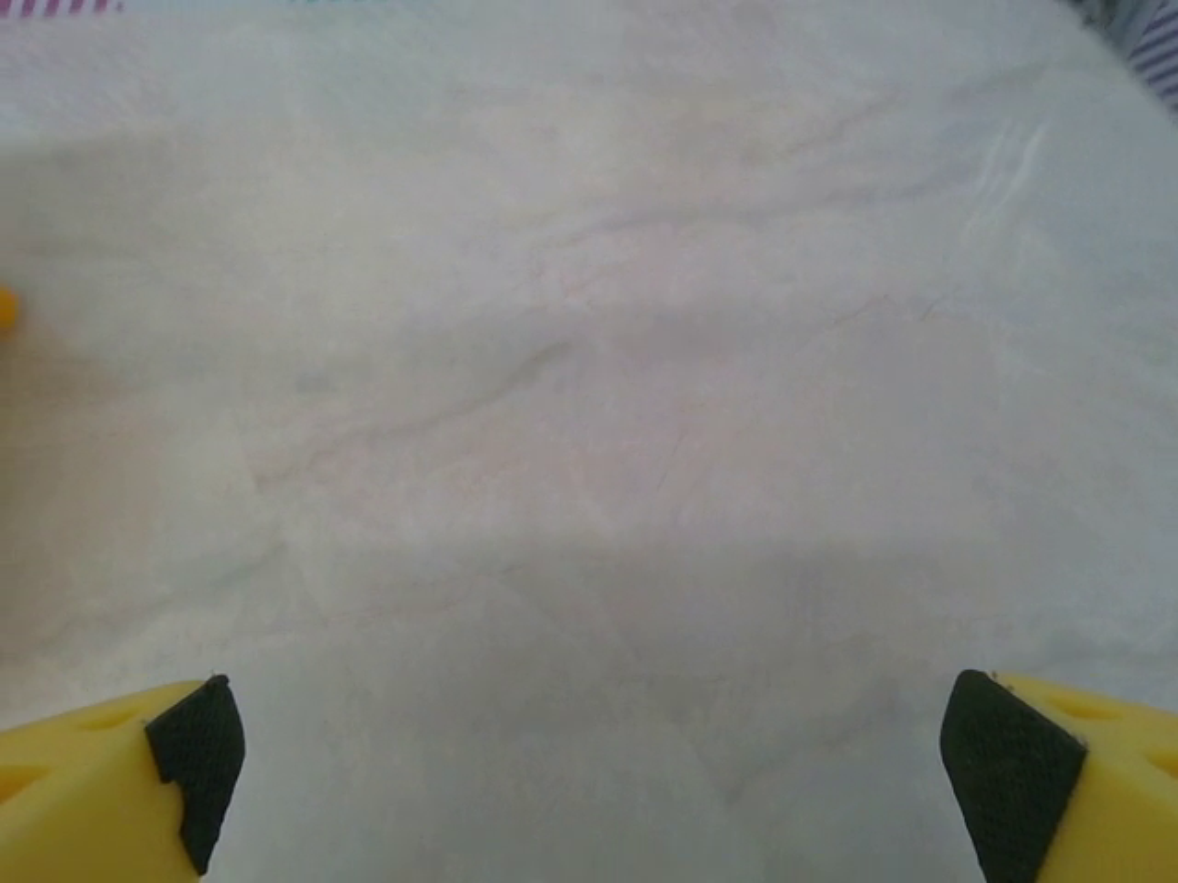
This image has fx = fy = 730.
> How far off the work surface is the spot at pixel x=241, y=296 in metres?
Measured up from the work surface, the spot at pixel x=241, y=296 is at 0.000 meters.
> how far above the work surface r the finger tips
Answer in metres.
The tool tip's height over the work surface is 0.064 meters.
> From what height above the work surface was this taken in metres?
The lens's height over the work surface is 0.160 meters.
